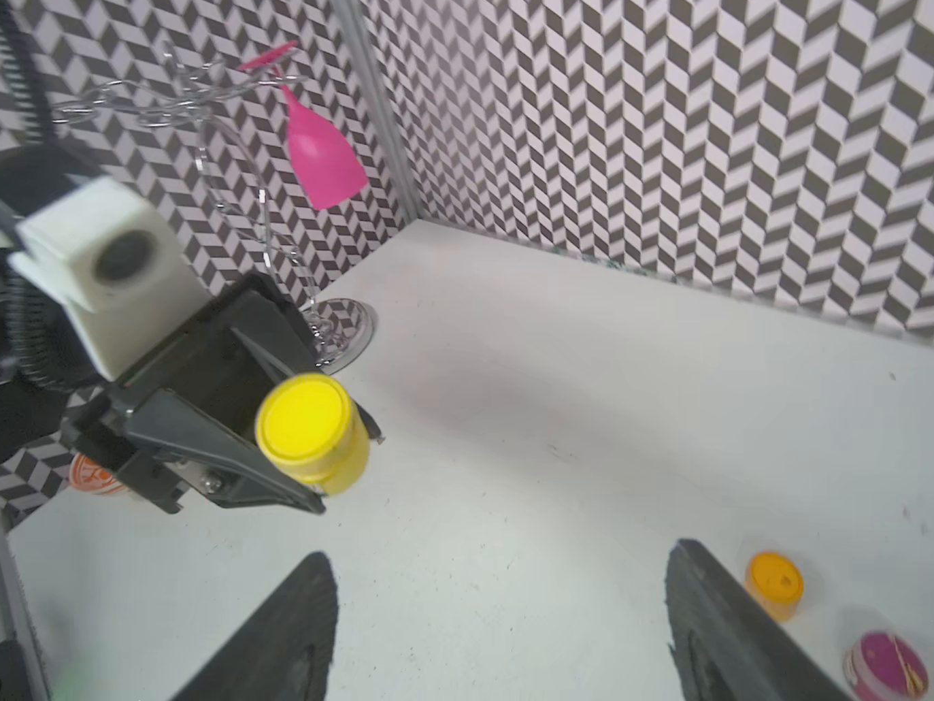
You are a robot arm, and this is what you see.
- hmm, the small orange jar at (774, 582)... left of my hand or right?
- Right
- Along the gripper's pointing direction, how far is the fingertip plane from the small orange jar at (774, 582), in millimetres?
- ~147 millimetres
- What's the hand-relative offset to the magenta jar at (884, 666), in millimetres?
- Right by 247 millimetres / down by 218 millimetres / forward by 97 millimetres
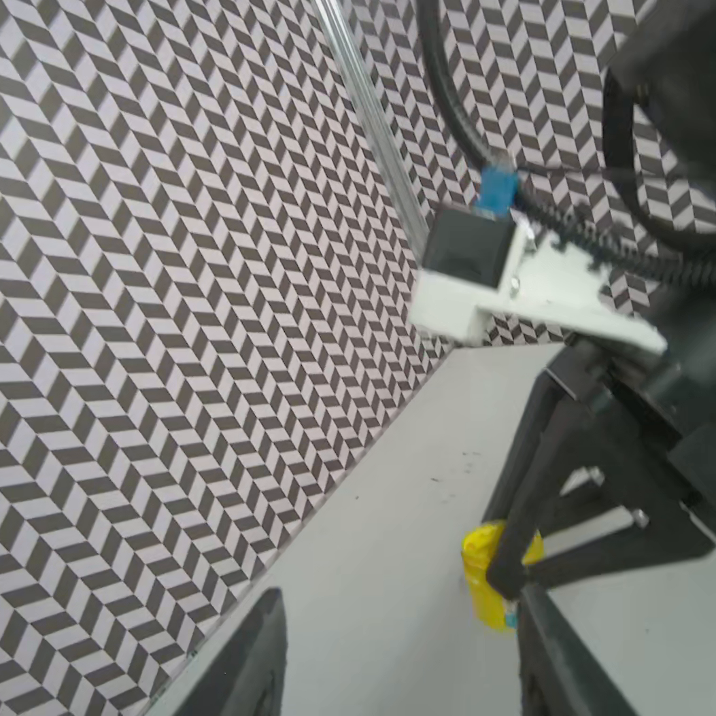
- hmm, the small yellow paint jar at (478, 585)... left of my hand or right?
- Right
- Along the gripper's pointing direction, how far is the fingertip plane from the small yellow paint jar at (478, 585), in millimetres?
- ~70 millimetres
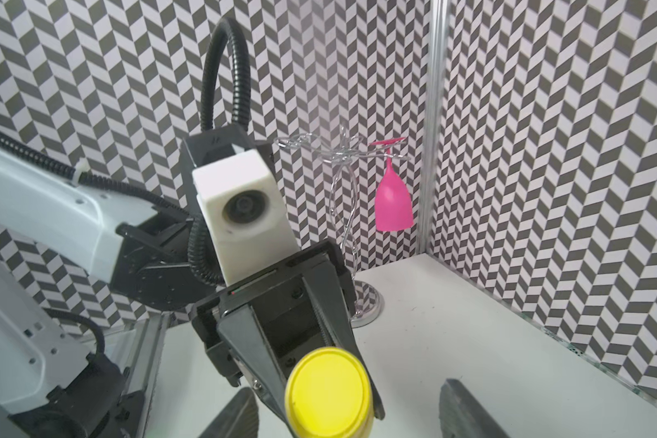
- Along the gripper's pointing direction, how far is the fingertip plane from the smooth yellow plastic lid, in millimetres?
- ~5 millimetres
